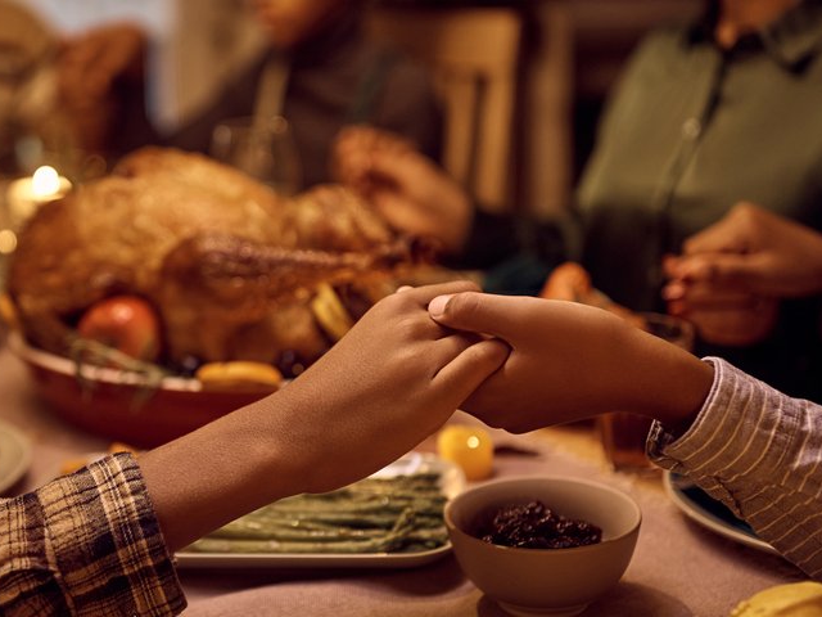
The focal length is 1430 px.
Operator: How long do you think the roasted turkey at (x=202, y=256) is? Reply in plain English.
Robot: The object referred to as the roasted turkey at (x=202, y=256) is roughly 35.6 centimeters long.
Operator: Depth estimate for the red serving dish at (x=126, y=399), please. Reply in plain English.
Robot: The distance from the camera to the red serving dish at (x=126, y=399) is 118.1 centimeters.
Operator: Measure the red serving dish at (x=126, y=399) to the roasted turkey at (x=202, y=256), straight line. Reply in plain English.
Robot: Going straight from the red serving dish at (x=126, y=399) to the roasted turkey at (x=202, y=256) covers 13.3 centimeters.
